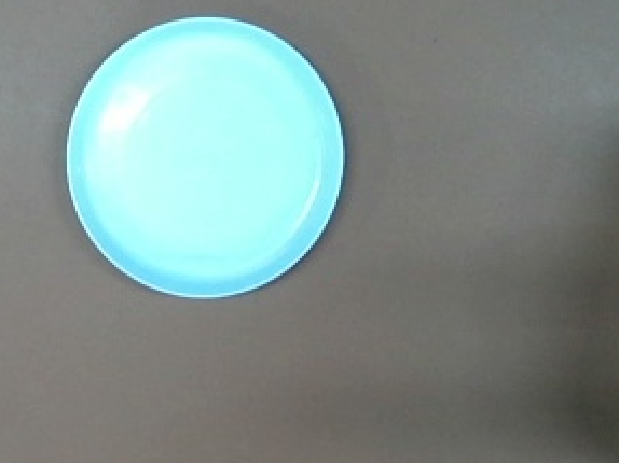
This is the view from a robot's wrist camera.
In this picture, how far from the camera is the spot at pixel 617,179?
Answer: About 61.3 cm.
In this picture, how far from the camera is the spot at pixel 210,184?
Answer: About 57.9 cm.
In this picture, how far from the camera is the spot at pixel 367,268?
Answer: About 60.1 cm.
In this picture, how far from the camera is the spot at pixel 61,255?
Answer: About 57.8 cm.
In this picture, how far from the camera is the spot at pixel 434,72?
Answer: About 59.5 cm.
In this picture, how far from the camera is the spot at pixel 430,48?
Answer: About 59.3 cm.
